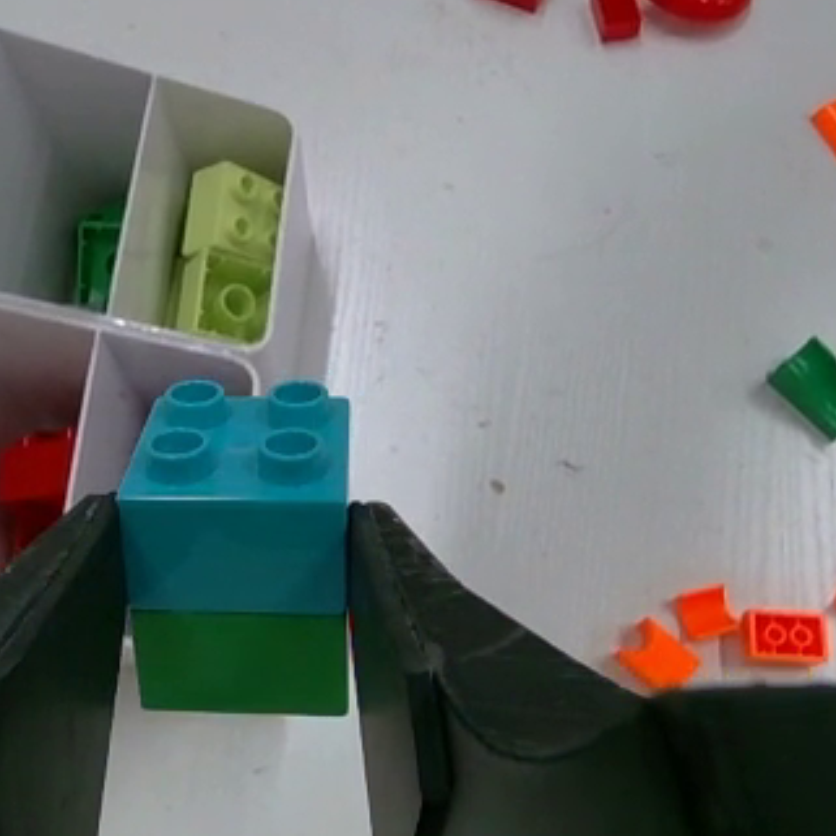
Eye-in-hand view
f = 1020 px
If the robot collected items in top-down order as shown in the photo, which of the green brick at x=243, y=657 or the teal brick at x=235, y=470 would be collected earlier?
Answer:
the teal brick
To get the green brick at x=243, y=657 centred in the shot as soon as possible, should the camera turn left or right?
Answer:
left
